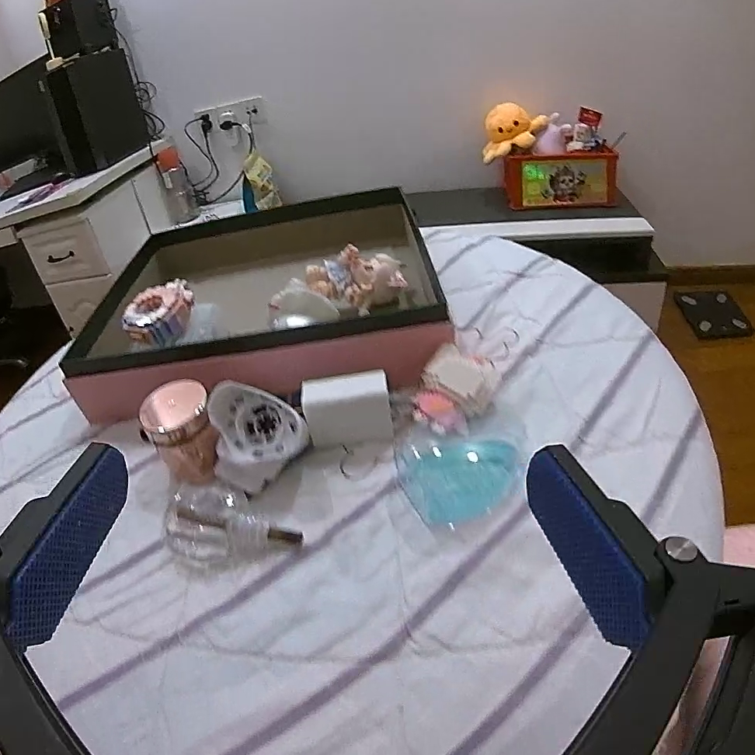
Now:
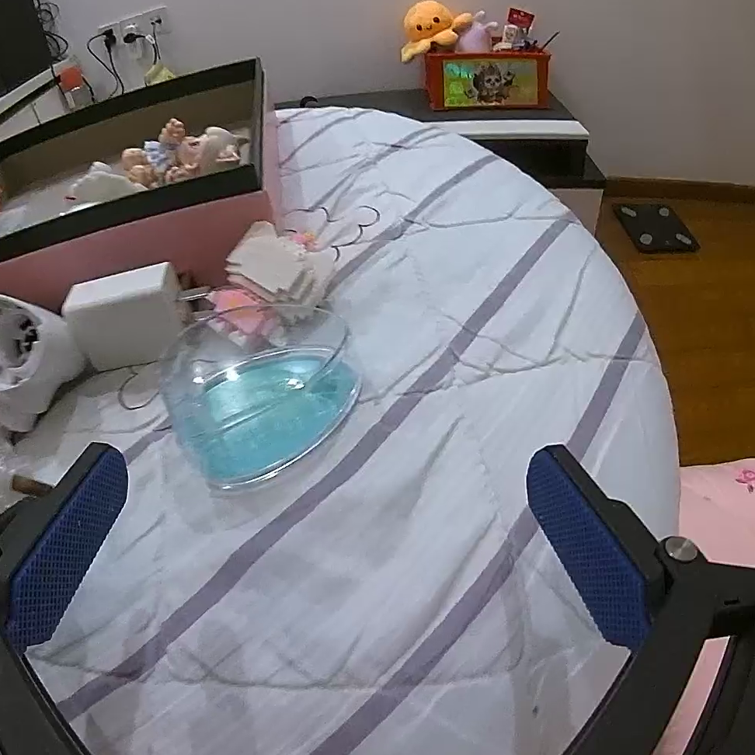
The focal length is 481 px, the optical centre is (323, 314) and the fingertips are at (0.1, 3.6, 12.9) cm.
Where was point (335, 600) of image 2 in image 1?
[523, 591]
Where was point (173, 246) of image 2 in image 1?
[377, 357]
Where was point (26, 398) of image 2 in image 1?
[267, 468]
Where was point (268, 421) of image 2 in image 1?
[464, 484]
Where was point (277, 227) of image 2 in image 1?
[457, 347]
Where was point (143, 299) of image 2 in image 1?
[369, 399]
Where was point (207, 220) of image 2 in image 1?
[403, 339]
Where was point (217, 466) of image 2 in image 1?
[433, 515]
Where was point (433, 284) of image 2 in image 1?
[563, 390]
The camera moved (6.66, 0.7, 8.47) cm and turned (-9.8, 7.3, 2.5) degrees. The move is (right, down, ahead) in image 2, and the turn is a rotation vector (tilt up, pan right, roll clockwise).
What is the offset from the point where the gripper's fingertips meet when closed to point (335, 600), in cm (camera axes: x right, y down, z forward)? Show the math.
In image 1: (523, 591)
Lens distortion: too large to triangulate
Depth by eye ≈ 11.8 cm
Right of the camera ≈ 0.3 cm
Down from the camera ≈ 8.0 cm
From the fingertips = (right, down, depth) - fingertips = (0.3, 8.0, 11.8) - (0.1, 3.6, 12.9) = (0.2, 4.4, -1.1) cm
If I closed now, would that point be between the fingertips? no
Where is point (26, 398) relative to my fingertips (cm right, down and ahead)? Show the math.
In image 1: (267, 468)
Lens distortion: too large to triangulate
Depth by eye ≈ 17.3 cm
Right of the camera ≈ -12.6 cm
Down from the camera ≈ 3.6 cm
From the fingertips = (right, down, depth) - fingertips = (-12.6, 3.6, 17.3) - (0.1, 3.6, 12.9) = (-12.7, 0.0, 4.4) cm
If I closed now, would that point be between the fingertips? no
